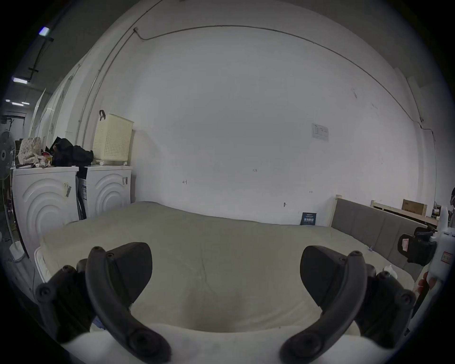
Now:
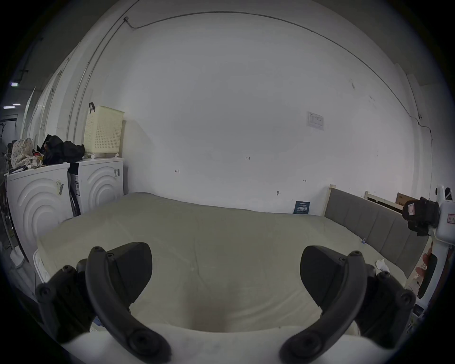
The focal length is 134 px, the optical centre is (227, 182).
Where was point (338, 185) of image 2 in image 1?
[344, 195]
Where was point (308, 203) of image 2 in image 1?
[314, 214]
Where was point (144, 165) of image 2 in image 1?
[152, 175]
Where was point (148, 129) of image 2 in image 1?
[157, 140]
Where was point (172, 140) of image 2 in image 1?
[181, 151]
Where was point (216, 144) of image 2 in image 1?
[224, 156]
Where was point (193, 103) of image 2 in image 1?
[201, 116]
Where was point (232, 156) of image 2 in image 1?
[240, 168]
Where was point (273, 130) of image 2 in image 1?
[280, 142]
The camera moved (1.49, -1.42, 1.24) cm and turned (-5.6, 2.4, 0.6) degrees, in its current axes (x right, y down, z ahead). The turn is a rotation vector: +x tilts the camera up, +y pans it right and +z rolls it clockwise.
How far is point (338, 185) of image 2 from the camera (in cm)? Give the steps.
Same point in image 1: (344, 195)
Lens distortion: too large to triangulate
Depth: about 120.8 cm
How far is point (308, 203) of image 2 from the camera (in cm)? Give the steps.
Same point in image 1: (314, 214)
Lens distortion: too large to triangulate
Depth: about 124.8 cm
